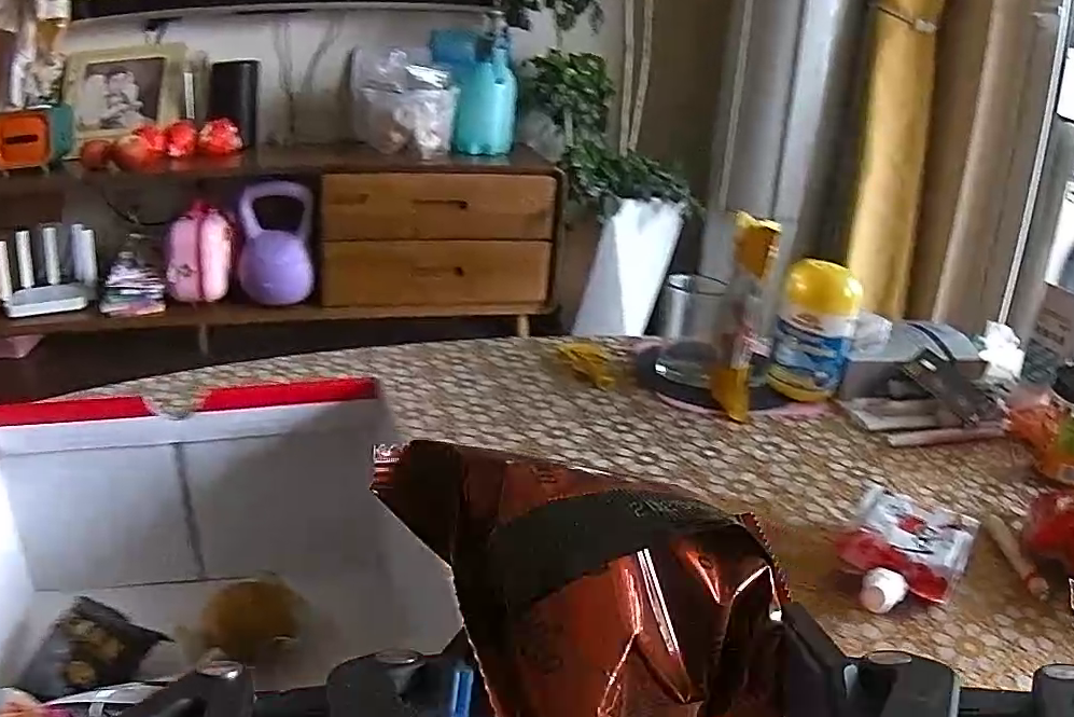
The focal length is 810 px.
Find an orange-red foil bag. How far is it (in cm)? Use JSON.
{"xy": [618, 609], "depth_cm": 10.5}
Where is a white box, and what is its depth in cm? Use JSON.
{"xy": [115, 502], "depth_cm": 31.8}
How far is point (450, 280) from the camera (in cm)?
163.9
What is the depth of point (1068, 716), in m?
0.079
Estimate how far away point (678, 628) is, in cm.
11.3
